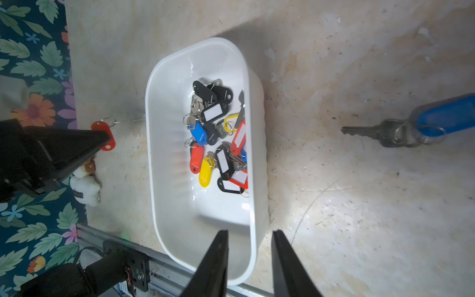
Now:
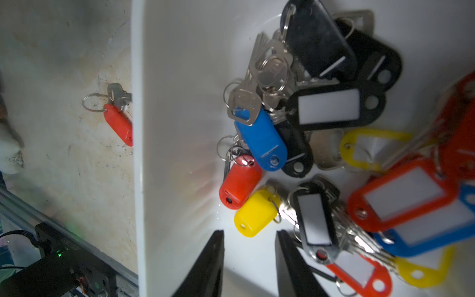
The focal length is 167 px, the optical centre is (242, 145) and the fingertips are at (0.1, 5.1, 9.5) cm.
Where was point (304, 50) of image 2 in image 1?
[203, 96]
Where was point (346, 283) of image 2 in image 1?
[237, 185]
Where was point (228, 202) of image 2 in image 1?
[194, 171]
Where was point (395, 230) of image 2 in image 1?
[243, 149]
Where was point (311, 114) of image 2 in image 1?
[209, 116]
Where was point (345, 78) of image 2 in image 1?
[215, 101]
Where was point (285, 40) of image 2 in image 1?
[195, 95]
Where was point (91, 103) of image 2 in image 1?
[136, 146]
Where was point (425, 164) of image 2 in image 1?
[243, 122]
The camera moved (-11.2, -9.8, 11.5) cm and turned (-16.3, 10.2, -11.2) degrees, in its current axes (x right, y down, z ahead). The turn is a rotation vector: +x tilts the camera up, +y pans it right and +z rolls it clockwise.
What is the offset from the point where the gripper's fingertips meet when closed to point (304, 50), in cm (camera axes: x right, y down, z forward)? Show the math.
In image 1: (203, 96)
Lens distortion: small
With the camera's turn undone = (203, 96) rotated by (16.3, -10.2, 11.2) degrees = (179, 21)
Shift in x = 179 - 304 = -125 px
Pixels from centre = 179 - 242 = -63 px
Depth = (focal length * move right - pixels from centre * move ahead) / shift = (167 * (-11.2) - (-63) * 11.5) / (-125) = (-1870.4 - (-724.5)) / (-125) = -1145.9 / (-125) = 9.2 cm
Right of the camera: about 3.4 cm
Down from the camera: about -4.9 cm
Offset = (right, down, depth) - fingertips = (3.4, -4.9, 9.2) - (0.1, 5.1, 9.5) = (3.3, -10.0, -0.3) cm
Between the fingers? no
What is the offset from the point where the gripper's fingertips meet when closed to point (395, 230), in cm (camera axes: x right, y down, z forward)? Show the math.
In image 1: (243, 149)
Lens distortion: small
With the camera's turn undone = (243, 149) rotated by (16.3, -10.2, 11.2) degrees = (216, 97)
Shift in x = 216 - 395 = -179 px
Pixels from centre = 216 - 242 = -26 px
Depth = (focal length * move right - pixels from centre * move ahead) / shift = (167 * (-11.2) - (-26) * 11.5) / (-179) = (-1870.4 - (-299)) / (-179) = -1571.4 / (-179) = 8.8 cm
Right of the camera: about 8.1 cm
Down from the camera: about 4.2 cm
Offset = (right, down, depth) - fingertips = (8.1, 4.2, 8.8) - (0.1, 5.1, 9.5) = (8.0, -0.9, -0.7) cm
Between the fingers? no
